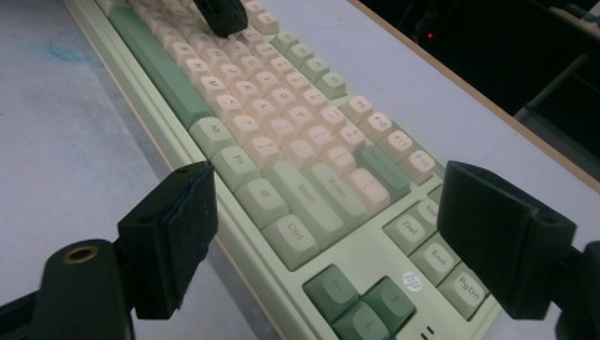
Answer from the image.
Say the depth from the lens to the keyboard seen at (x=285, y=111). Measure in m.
About 0.203 m
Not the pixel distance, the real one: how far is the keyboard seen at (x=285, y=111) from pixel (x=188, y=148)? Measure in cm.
About 6.6 cm
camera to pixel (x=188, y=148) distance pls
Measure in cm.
About 16.5 cm
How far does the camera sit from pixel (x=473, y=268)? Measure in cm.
About 8.5 cm
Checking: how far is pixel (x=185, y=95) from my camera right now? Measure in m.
About 0.181 m
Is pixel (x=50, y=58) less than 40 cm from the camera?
Yes
